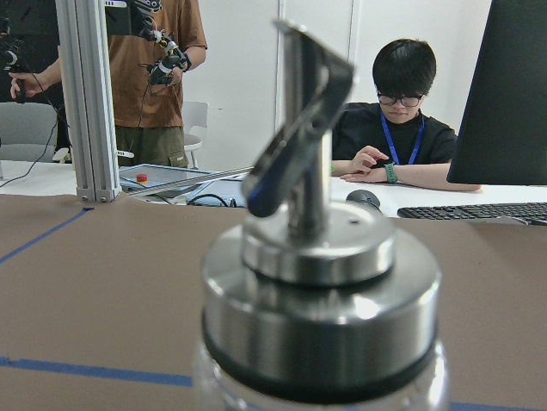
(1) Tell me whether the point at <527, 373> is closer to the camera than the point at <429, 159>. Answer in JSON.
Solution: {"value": true}
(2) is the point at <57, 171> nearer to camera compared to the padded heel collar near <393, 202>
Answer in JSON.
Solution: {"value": null}
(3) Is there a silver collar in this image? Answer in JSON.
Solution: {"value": true}
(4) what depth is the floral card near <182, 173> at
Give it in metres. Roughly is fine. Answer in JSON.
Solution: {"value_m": null}
